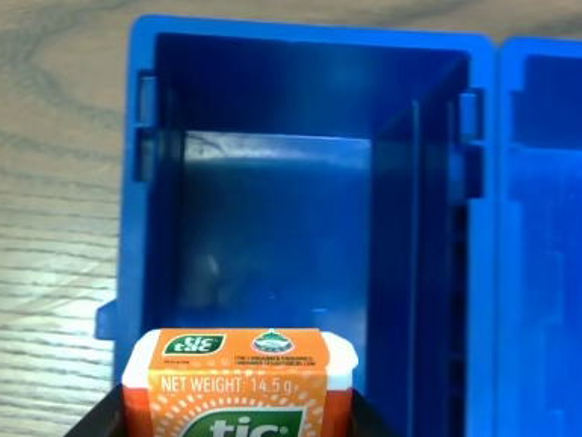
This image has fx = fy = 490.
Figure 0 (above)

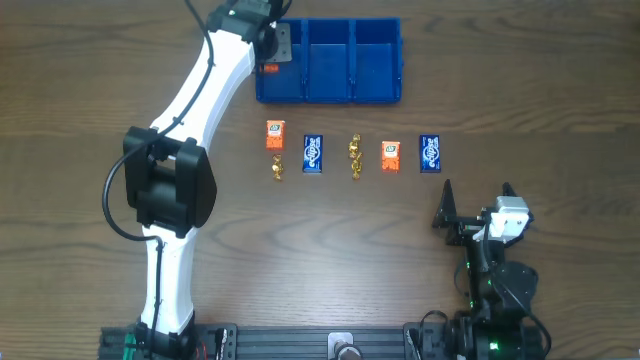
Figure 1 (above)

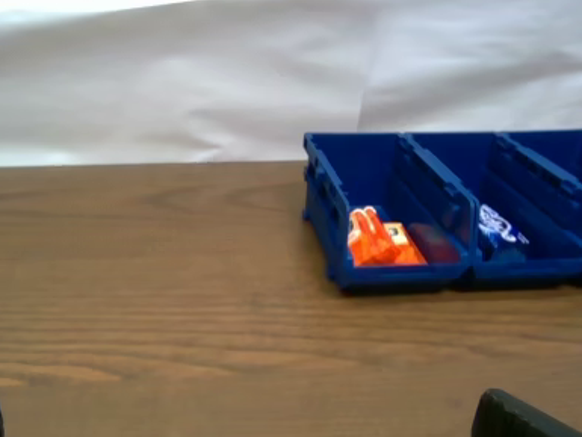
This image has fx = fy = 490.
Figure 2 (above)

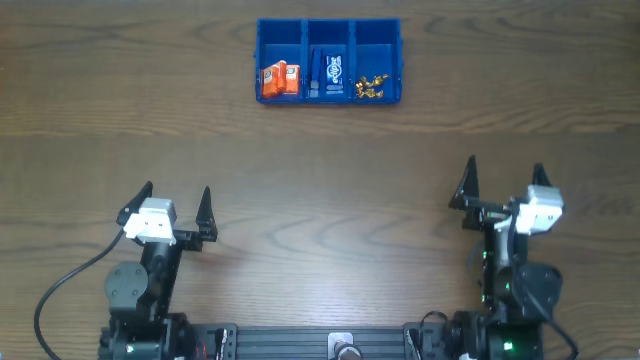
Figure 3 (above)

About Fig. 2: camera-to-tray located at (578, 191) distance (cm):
41.0
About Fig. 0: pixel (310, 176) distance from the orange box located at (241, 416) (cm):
14.1
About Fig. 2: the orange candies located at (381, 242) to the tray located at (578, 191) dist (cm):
15.5
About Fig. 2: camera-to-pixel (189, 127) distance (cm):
56.8
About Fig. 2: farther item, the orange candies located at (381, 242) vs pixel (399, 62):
pixel (399, 62)
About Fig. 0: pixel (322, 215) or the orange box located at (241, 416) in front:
orange box located at (241, 416)
